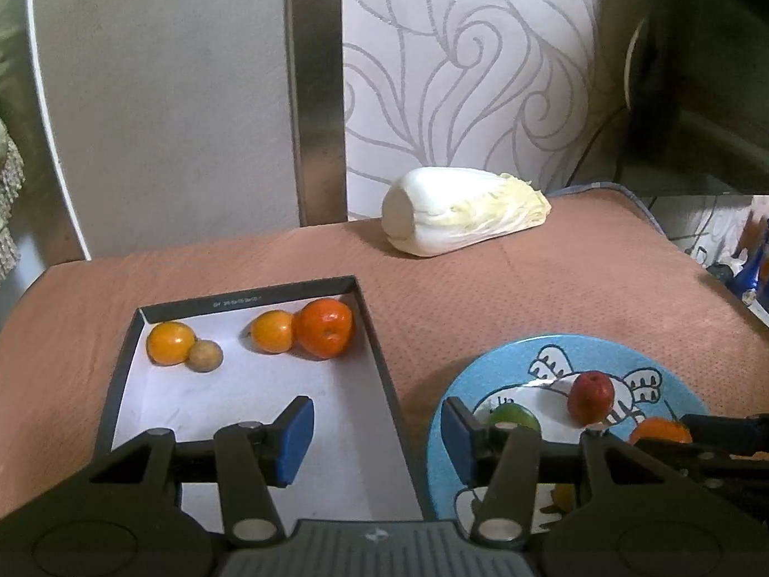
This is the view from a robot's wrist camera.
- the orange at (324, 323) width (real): 4.0 centimetres
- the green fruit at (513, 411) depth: 22.9 centimetres
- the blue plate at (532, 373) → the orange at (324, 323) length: 14.3 centimetres
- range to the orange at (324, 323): 27.5 centimetres
